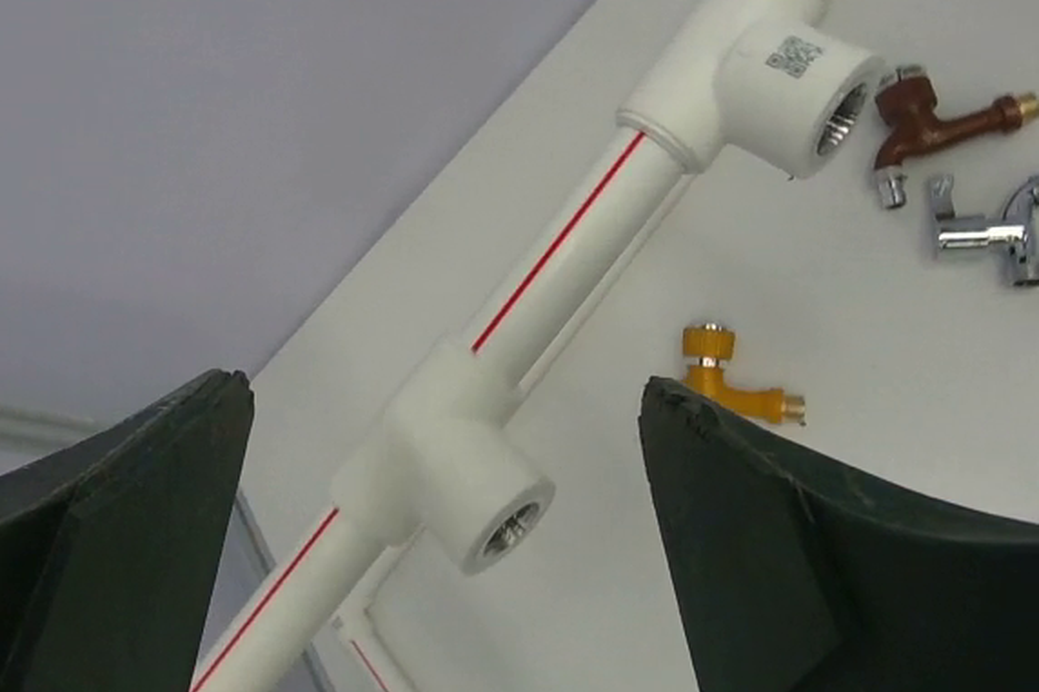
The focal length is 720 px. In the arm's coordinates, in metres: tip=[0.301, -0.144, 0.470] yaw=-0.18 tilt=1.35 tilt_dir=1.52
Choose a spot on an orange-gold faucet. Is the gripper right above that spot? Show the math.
Orange-gold faucet: pixel (709, 342)
Where the gripper would land: (772, 549)
Error right in the image ≈ -0.014 m
Error up in the image ≈ 0.147 m
Image right, in the arm's axes = (cos(yaw), sin(yaw)) = (cos(-0.18), sin(-0.18)) = (0.984, -0.179)
Image up, in the arm's axes = (-sin(yaw), cos(yaw)) = (0.179, 0.984)
Move = error right × image right + error up × image up = -0.014 × (0.984, -0.179) + 0.147 × (0.179, 0.984) = (0.013, 0.147) m
Goal = tip + move = (0.301, -0.144) + (0.013, 0.147) = (0.314, 0.003) m
Length of the move = √(0.013² + 0.147²) = 0.148 m
Lined up (within 0.02 m)? 0.148 ≥ 0.02, so no
